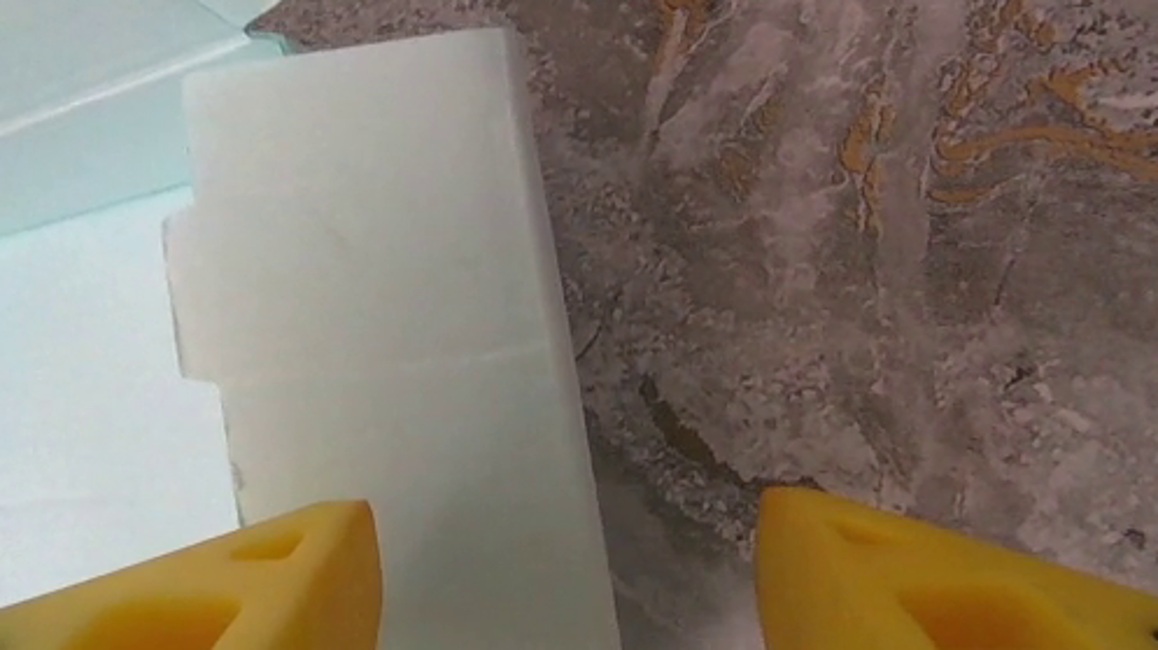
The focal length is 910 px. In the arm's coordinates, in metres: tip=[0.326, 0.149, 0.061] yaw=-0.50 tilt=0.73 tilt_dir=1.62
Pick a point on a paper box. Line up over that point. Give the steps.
Paper box: pixel (113, 229)
Where the gripper would land: (587, 529)
Offset right in the image ≈ -0.114 m
Offset up in the image ≈ 0.044 m
Image right, in the arm's axes = (cos(yaw), sin(yaw)) = (cos(-0.50), sin(-0.50)) = (0.878, -0.479)
Image up, in the arm's axes = (-sin(yaw), cos(yaw)) = (0.479, 0.878)
Move = offset right × image right + offset up × image up = -0.114 × (0.878, -0.479) + 0.044 × (0.479, 0.878) = (-0.079, 0.093) m
Goal = tip + move = (0.326, 0.149) + (-0.079, 0.093) = (0.247, 0.242) m
Length of the move = √((-0.079)² + 0.093²) = 0.122 m
Lined up before the move (within 0.02 m)? 0.122 ≥ 0.02, so no
